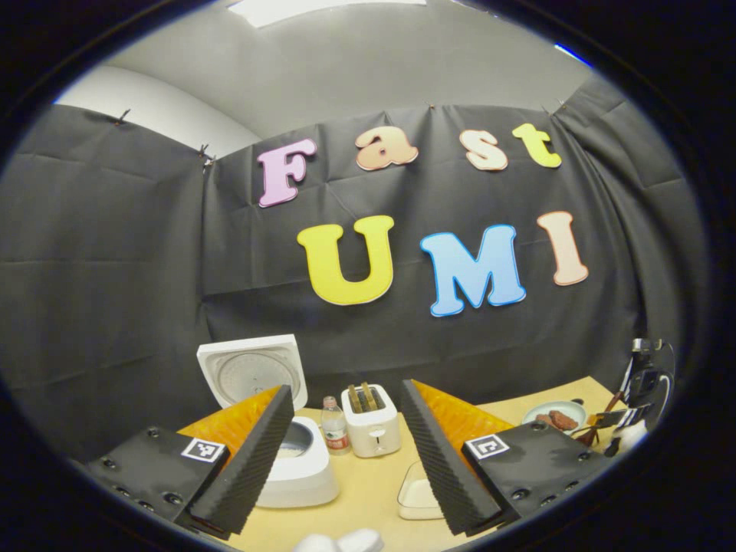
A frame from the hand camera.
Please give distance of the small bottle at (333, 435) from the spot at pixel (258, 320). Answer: In the real scene, the small bottle at (333, 435) and the spot at pixel (258, 320) are separated by 56.6 cm, point to point.
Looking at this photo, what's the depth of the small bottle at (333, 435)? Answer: The z-distance from the camera to the small bottle at (333, 435) is 51.0 cm.
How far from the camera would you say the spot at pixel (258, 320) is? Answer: Along the camera's viewing axis, the spot at pixel (258, 320) is 86.5 cm out.
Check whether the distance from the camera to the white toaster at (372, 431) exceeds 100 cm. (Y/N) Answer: N
